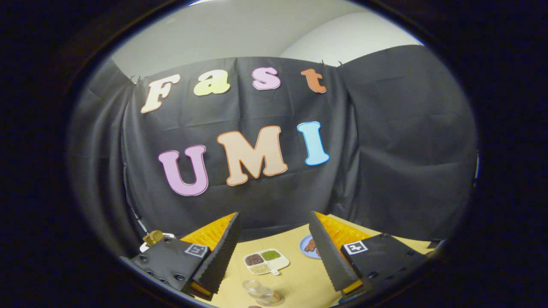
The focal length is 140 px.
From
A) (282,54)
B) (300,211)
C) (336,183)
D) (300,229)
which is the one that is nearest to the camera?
(300,229)

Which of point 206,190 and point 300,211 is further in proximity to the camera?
point 300,211

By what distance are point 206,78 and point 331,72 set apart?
3.364ft

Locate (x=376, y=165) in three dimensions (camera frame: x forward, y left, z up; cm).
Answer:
(83.2, -70.1, -4.5)

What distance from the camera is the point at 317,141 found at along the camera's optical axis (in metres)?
0.827

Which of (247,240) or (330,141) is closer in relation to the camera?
(247,240)

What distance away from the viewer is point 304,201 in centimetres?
76.0

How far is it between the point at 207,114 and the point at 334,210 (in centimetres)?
101.1

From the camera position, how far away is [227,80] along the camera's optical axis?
67.8 cm

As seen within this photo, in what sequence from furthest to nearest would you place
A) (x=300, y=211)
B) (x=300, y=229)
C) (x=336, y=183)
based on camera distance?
(x=336, y=183) → (x=300, y=211) → (x=300, y=229)

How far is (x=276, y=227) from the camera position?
0.702m

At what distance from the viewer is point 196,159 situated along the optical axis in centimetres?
60.7

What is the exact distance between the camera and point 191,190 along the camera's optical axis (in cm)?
58.7

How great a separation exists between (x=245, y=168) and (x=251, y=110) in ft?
1.174

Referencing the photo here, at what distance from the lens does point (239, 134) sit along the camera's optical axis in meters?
0.679

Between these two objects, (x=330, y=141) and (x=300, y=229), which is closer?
(x=300, y=229)

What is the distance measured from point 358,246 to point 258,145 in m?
0.679

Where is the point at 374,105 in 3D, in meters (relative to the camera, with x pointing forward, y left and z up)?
(0.814, -0.737, 0.476)

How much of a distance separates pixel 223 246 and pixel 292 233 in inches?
23.52

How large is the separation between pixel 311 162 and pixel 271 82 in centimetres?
63.8

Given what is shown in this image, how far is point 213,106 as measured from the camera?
25.57 inches

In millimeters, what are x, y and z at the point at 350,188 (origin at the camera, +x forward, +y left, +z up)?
(900, -524, -241)

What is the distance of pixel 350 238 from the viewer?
8.1 cm
